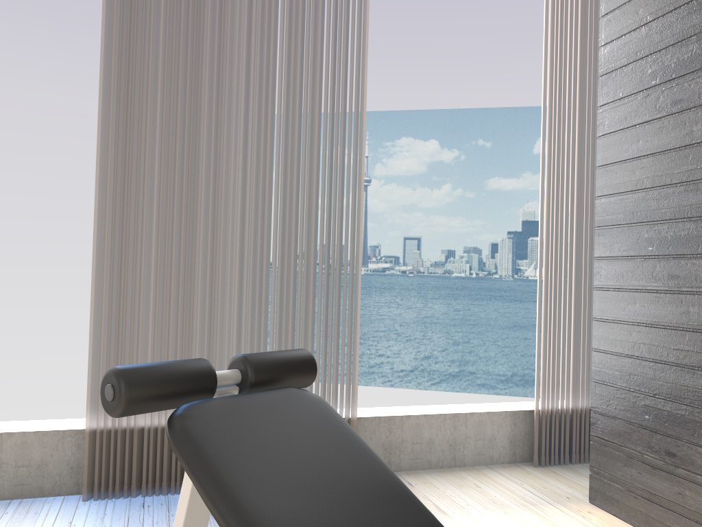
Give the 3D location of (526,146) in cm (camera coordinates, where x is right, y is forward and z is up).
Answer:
(893, 3088, 594)

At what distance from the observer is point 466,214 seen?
31.4 metres

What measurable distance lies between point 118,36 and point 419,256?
2980 cm

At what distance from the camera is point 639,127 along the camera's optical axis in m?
2.32

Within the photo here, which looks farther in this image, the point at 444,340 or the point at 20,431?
the point at 444,340

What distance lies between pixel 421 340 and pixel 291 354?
3099cm

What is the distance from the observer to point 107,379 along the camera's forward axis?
0.98 metres

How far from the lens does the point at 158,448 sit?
2443 millimetres

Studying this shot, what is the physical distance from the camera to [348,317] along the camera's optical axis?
106 inches

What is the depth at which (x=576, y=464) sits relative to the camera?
303 cm

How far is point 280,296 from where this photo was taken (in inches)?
103

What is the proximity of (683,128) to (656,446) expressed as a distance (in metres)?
1.13

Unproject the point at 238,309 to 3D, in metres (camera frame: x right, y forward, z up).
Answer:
(-0.47, 2.56, -0.19)

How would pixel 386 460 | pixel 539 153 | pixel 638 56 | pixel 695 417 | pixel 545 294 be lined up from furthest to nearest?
pixel 539 153, pixel 545 294, pixel 386 460, pixel 638 56, pixel 695 417

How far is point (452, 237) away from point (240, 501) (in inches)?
1230

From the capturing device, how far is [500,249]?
31.0 meters

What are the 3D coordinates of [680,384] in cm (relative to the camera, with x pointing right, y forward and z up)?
(114, 210, -42)

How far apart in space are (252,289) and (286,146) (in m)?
0.64

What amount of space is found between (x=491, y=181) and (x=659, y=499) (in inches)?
1186

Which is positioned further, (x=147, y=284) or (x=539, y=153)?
(x=539, y=153)

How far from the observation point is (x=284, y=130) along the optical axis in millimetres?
2611

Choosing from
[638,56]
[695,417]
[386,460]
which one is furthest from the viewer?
[386,460]
